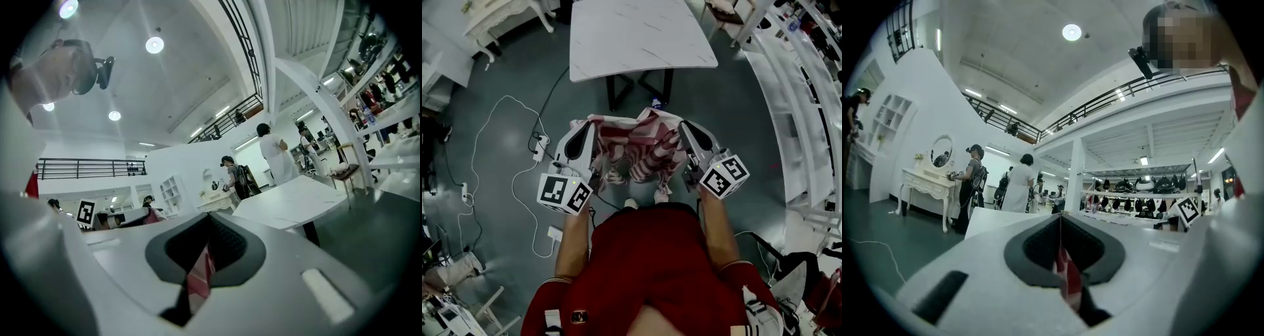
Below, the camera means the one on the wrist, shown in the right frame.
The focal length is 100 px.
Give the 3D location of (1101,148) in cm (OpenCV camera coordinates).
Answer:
(145.4, -59.8, 309.4)

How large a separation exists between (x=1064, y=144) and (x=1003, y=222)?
2453 mm

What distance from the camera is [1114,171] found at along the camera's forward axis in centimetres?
171.1

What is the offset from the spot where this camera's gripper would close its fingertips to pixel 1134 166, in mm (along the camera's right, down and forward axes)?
(1305, -48, 1308)

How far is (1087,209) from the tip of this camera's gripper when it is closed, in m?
2.07

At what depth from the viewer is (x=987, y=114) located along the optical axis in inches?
135.61

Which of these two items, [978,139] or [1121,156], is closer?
[978,139]

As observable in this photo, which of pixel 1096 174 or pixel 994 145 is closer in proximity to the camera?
pixel 1096 174

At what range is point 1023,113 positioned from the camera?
662.8 centimetres

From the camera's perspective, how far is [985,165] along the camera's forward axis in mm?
3921

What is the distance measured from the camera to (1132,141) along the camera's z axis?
2308 millimetres

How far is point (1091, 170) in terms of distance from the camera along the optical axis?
1996 millimetres

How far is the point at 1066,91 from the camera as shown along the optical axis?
4017 millimetres

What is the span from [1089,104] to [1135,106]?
5.870ft

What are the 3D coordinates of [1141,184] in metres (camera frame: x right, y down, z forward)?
(1.324, 0.286, 1.277)

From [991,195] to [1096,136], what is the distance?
4.36 metres

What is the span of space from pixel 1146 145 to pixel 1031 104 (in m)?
6.51

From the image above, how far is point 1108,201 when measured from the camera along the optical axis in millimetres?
2068

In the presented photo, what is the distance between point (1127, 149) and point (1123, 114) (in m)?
1.59

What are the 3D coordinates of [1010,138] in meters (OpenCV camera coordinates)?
(-1.861, -1.145, 3.673)

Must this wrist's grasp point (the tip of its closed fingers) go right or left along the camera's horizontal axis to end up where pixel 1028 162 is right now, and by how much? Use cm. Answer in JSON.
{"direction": "left", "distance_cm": 55.2}

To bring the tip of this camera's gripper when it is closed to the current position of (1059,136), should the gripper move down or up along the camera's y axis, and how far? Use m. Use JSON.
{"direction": "up", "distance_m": 0.957}

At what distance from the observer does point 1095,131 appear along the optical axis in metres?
2.01

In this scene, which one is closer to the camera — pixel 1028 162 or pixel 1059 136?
pixel 1028 162

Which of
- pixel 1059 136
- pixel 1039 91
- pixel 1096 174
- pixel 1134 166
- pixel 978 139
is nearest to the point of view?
pixel 1134 166

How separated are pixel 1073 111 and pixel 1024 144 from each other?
91.95 inches

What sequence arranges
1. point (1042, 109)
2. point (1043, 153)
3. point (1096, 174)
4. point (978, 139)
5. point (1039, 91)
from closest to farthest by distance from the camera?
point (978, 139) < point (1096, 174) < point (1043, 153) < point (1039, 91) < point (1042, 109)
